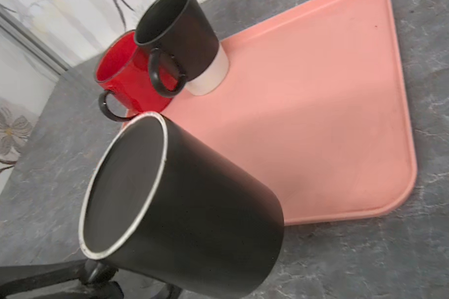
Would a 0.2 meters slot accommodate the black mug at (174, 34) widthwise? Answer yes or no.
yes
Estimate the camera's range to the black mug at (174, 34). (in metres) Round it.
0.37 meters
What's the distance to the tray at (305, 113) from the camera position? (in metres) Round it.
0.34 meters
